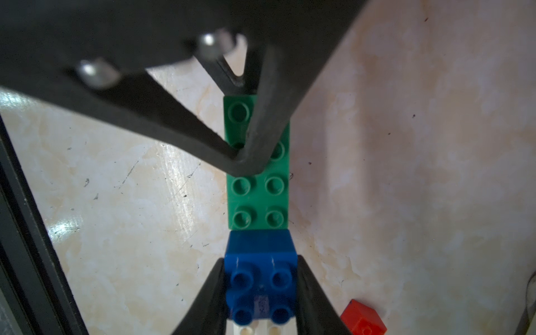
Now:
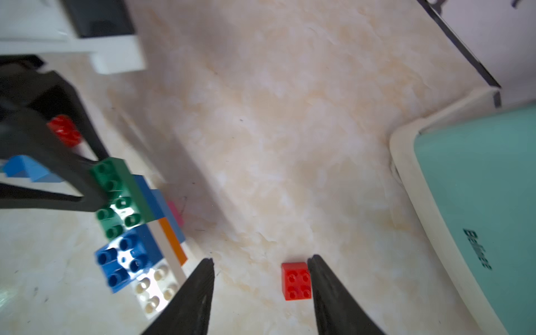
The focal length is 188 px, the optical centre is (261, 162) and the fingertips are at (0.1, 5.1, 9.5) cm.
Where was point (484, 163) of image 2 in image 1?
out of view
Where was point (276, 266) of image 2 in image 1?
[345, 298]
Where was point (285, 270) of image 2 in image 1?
[361, 317]
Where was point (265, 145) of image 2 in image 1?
[420, 167]
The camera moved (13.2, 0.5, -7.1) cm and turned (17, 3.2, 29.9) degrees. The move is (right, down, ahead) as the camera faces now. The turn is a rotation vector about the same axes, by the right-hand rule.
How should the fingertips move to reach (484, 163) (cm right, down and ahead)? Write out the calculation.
Same point in image 1: out of view, so can't triangulate
Depth by eye ≈ 17.7 cm
Right of the camera = (x − centre x) × depth / focal length = (484 − 261) × 17.7 / 188 = 21.0 cm
Down from the camera = (y − centre y) × depth / focal length = (163 − 162) × 17.7 / 188 = 0.1 cm
From the fingertips = (right, down, depth) − fingertips = (21.0, 0.1, 17.7) − (0.1, 5.1, 9.5) = (20.9, -5.0, 8.2) cm
Between the fingers? no
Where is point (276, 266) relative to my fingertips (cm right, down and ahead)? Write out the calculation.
Same point in image 1: (345, 298)
Lens distortion: small
With the camera's turn undone = (345, 298) rotated by (-17, -3.2, -29.9) degrees = (437, 316)
Disparity in x = 437 − 276 = 161 px
Pixels from centre = 437 − 261 = 176 px
Depth = (focal length × move right − pixels from centre × move ahead) / disparity = (188 × 13.2 − 176 × (-7.1)) / 161 = (2481.6 − (-1249.6)) / 161 = 3731.2 / 161 = 23.2 cm
Right of the camera ≈ 1.8 cm
Down from the camera ≈ 12.0 cm
From the fingertips = (right, down, depth) − fingertips = (1.8, 12.0, 23.2) − (0.1, 5.1, 9.5) = (1.7, 6.9, 13.7) cm
Between the fingers? no
